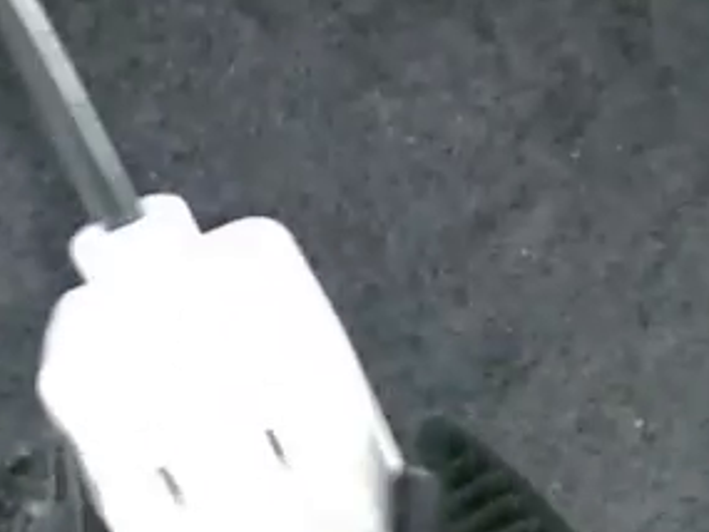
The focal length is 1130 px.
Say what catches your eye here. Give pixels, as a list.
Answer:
- white plug [210, 401]

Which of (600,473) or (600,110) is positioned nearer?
(600,110)

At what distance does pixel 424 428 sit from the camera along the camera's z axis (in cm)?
13.4

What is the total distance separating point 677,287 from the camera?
0.137m

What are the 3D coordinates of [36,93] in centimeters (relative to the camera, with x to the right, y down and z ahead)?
(-3.3, -1.8, 11.6)

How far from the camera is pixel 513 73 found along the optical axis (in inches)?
4.85

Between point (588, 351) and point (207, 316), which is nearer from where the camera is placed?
point (207, 316)

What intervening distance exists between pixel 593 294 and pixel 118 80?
6.0 centimetres

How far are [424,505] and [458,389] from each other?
0.084ft

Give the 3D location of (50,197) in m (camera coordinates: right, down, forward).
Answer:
(-0.033, -0.008, 0.121)

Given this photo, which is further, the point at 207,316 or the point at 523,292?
the point at 523,292

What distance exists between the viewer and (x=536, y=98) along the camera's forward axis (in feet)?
0.410

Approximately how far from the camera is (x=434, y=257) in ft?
0.431

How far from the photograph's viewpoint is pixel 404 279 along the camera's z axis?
0.132 m

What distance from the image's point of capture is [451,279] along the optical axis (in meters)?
0.133

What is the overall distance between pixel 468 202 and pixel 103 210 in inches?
1.59

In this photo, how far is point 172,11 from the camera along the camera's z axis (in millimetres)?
115
